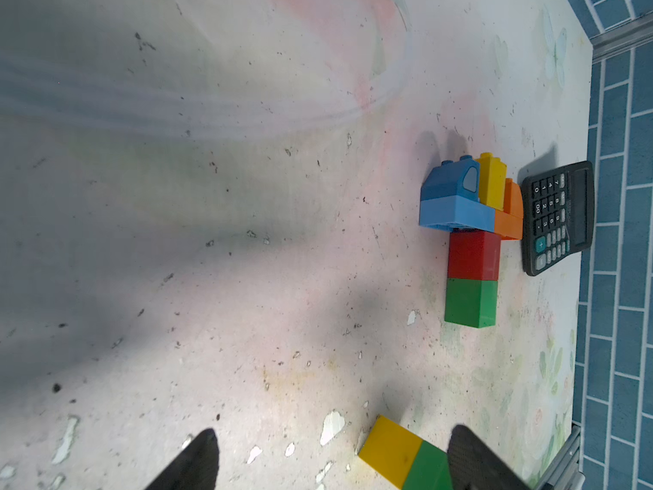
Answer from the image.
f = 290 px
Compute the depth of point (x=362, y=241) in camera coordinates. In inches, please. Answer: about 7.7 inches
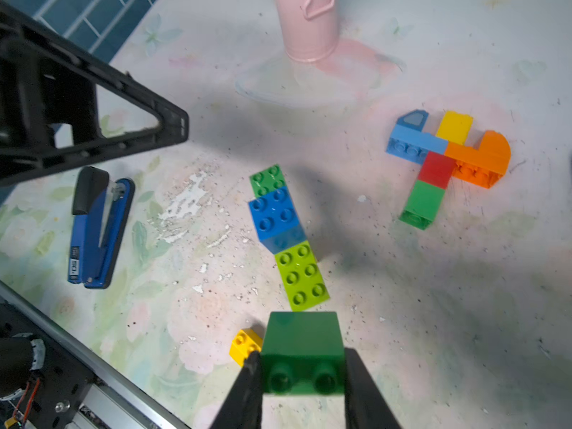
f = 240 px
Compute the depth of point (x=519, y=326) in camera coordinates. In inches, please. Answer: about 9.0 inches
